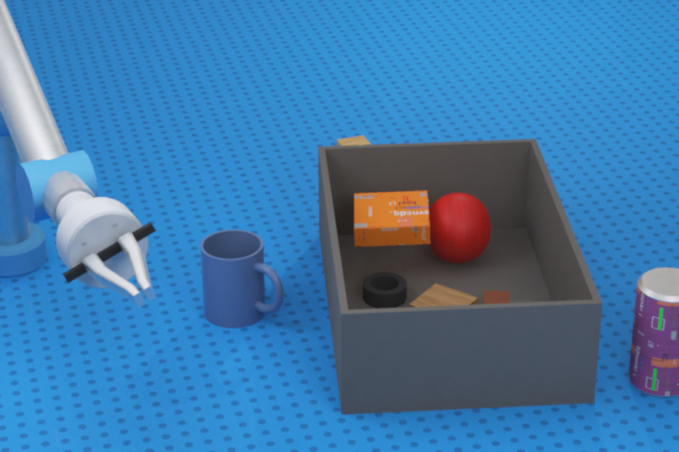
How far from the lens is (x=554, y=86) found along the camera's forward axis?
2407mm

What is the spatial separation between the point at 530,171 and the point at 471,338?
1.247 ft

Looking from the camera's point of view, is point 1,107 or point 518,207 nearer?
point 1,107

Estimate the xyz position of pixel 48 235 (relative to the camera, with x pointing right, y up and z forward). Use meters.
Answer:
(-0.355, -0.012, 2.020)

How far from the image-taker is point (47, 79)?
8.007 feet

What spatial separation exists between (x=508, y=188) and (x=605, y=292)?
7.35 inches

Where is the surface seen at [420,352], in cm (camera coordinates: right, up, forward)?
(8.1, -12.6, 165.5)

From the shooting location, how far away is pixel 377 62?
98.02 inches

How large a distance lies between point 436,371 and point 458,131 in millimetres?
673

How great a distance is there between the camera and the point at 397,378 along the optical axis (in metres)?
1.668

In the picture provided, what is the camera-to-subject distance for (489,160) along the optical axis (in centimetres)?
197.6

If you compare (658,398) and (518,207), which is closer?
(658,398)

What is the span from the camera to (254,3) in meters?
2.708

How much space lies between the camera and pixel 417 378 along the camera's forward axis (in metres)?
1.669

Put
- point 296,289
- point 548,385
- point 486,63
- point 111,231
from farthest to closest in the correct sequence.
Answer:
point 486,63 → point 296,289 → point 548,385 → point 111,231

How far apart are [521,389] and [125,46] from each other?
1.102m

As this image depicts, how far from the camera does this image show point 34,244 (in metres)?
1.931
